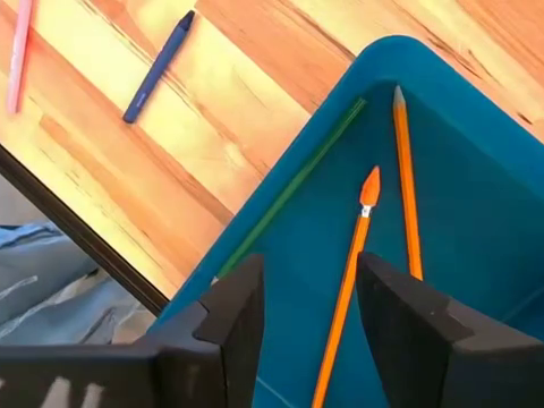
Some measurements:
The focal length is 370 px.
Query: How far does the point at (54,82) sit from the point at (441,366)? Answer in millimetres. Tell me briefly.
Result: It's about 307mm.
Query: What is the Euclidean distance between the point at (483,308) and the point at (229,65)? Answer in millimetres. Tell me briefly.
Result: That's roughly 229mm.
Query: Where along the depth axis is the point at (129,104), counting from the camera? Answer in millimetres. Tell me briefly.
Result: About 258mm.
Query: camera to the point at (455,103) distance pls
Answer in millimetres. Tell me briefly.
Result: About 199mm from the camera.
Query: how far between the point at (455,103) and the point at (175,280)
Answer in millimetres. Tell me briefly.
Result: 228mm or so.
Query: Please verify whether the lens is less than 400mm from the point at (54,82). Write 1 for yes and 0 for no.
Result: 1
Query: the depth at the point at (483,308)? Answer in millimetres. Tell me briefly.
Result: Its depth is about 236mm.
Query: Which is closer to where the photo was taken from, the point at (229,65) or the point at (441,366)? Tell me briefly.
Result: The point at (441,366).
